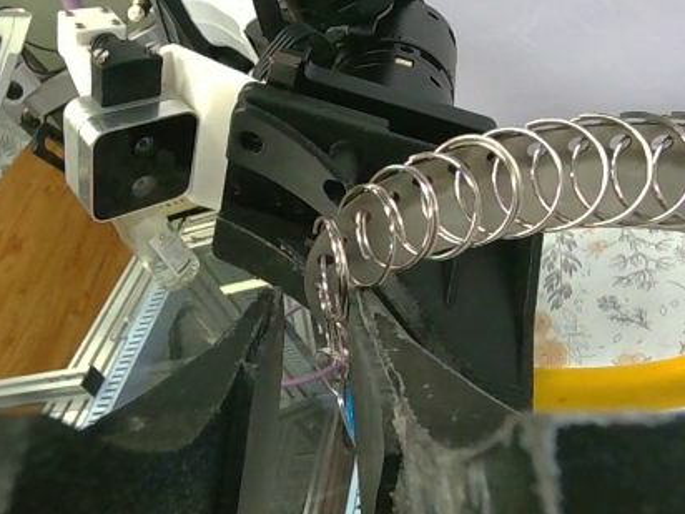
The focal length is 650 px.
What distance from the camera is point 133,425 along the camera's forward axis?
7.1 centimetres

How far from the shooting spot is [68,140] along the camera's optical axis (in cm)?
21.8

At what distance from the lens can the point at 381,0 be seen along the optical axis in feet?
0.866

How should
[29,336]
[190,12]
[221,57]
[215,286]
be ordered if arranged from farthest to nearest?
[29,336] → [215,286] → [221,57] → [190,12]

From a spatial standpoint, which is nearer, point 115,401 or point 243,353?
point 243,353

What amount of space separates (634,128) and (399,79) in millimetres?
125

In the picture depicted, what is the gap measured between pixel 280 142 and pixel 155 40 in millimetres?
636

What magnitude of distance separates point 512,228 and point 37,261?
2260mm

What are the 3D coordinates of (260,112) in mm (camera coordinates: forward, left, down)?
(193, 25, -43)

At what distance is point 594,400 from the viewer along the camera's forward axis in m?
0.172

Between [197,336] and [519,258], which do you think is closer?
[519,258]

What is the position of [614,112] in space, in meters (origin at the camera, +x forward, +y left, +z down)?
(0.744, -0.311, -0.166)

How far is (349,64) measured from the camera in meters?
0.255

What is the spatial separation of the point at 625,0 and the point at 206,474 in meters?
0.733

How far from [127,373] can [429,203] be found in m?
0.738

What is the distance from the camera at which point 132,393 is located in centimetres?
80.1

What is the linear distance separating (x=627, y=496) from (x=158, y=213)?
856 mm

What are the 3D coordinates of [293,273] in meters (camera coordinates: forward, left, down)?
(0.221, 0.017, 0.005)

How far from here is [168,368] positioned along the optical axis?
842 millimetres

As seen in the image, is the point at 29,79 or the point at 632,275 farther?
the point at 29,79

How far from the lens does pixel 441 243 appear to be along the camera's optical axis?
0.147 m

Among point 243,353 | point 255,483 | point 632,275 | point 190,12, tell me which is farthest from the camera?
point 632,275

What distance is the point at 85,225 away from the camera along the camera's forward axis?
2353mm
